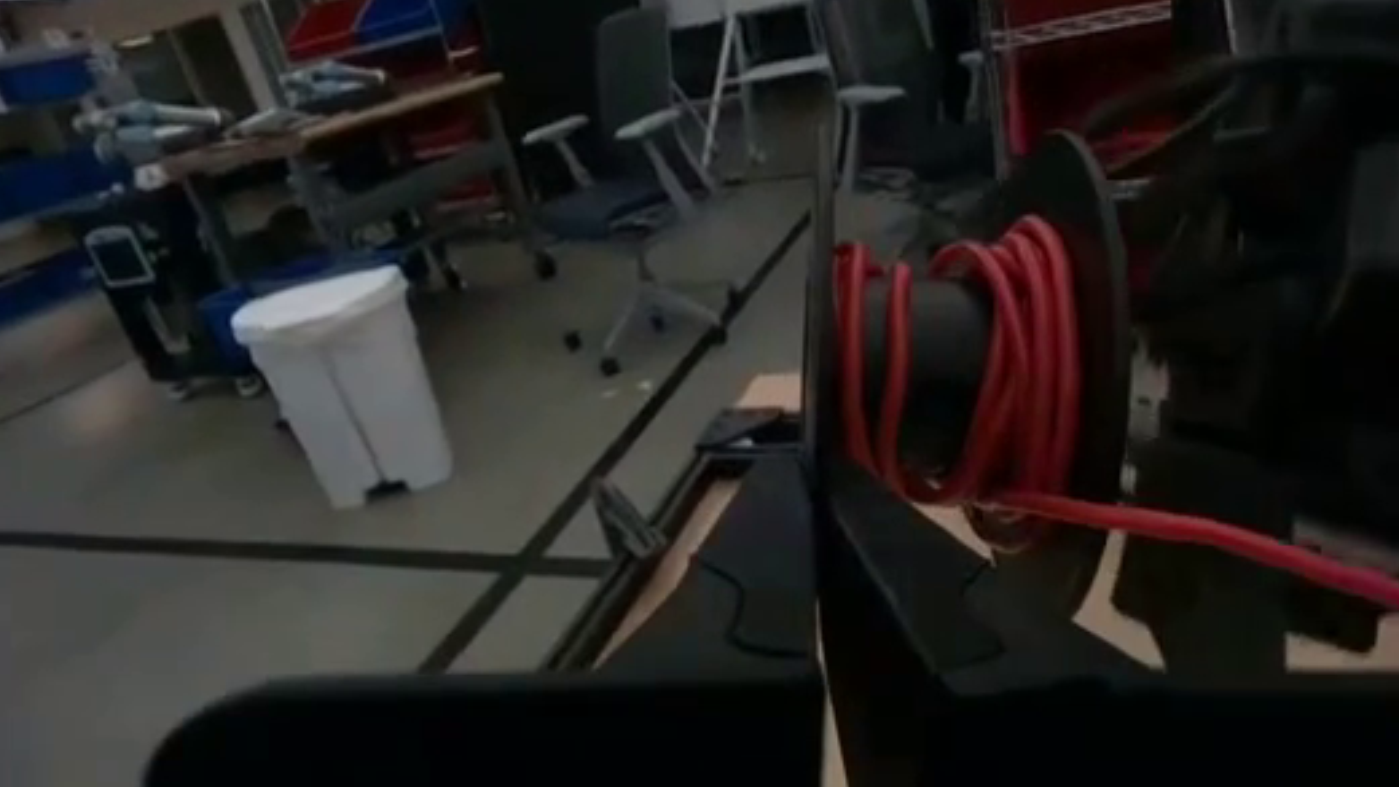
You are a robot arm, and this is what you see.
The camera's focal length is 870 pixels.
[request] Is the width of the white bin above 0.8 m? True or false?
[reply] False.
[request] What distance is there between the black spool at (959,369) and the white bin at (366,382)?
[reply] 2.46 m.
[request] For the white bin and the black spool, whose distance to the camera is larger?
[reply] The white bin.
